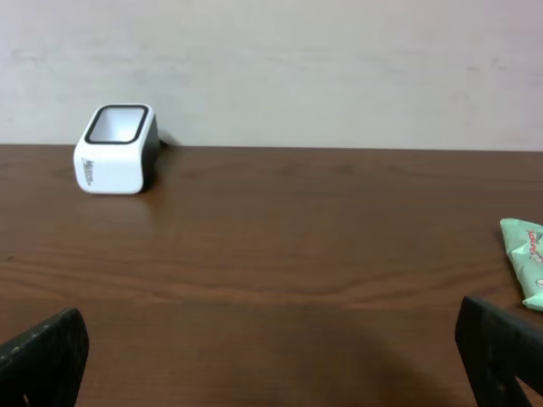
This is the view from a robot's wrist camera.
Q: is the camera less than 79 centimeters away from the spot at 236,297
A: Yes
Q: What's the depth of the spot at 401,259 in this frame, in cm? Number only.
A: 37.5
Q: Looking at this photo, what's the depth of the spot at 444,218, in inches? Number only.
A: 17.3
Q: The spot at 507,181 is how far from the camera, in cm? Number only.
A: 52.3
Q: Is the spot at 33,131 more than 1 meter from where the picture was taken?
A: No
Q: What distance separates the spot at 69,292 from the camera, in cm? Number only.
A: 32.8
